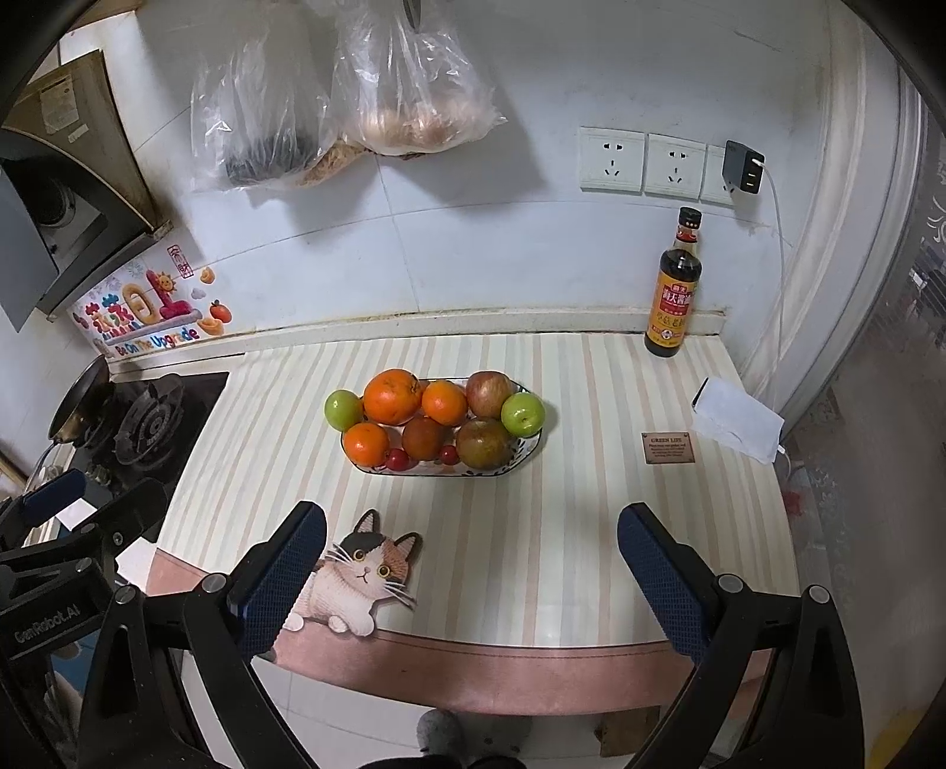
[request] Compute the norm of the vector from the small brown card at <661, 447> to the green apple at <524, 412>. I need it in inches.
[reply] about 7.9 inches
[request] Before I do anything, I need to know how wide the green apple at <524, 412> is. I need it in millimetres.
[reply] about 52 millimetres
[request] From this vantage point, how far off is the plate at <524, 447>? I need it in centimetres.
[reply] about 45.1 centimetres
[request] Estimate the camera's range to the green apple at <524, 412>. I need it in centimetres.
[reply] about 42.3 centimetres
